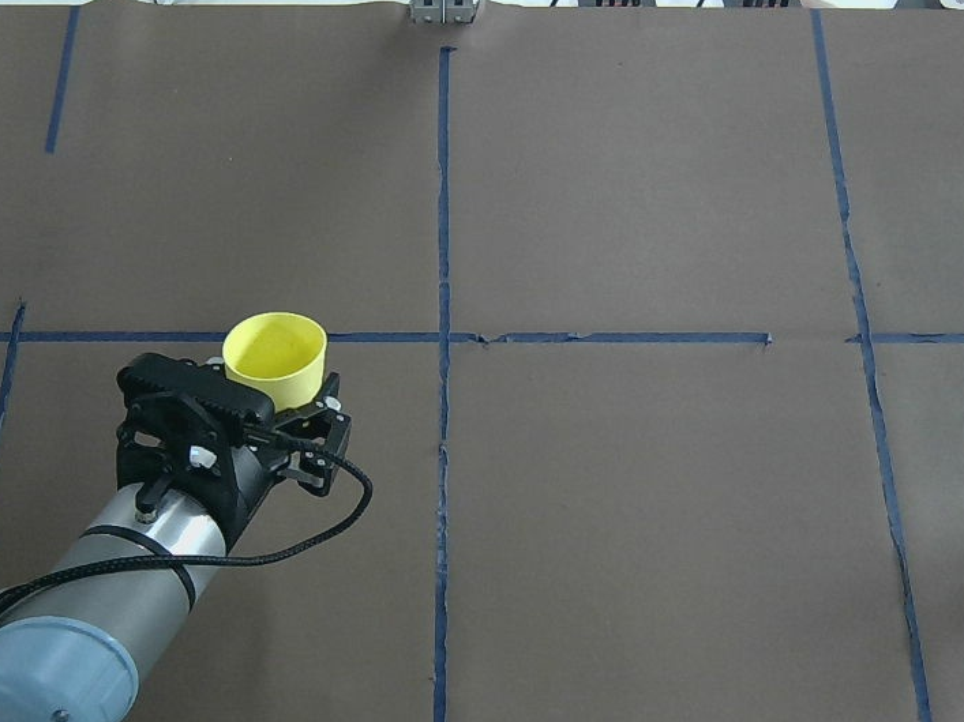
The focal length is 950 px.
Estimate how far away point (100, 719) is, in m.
0.47
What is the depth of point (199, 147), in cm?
97.2
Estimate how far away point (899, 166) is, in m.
0.97
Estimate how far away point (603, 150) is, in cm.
97.7
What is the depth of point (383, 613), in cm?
80.5
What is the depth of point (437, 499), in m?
0.84
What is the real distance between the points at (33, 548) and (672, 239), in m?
0.66
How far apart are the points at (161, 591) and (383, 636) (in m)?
0.31
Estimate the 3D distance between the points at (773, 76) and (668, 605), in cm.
58.7
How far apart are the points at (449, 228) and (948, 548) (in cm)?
54.3
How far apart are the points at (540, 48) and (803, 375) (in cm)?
45.1
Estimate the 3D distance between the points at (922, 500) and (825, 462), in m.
0.09
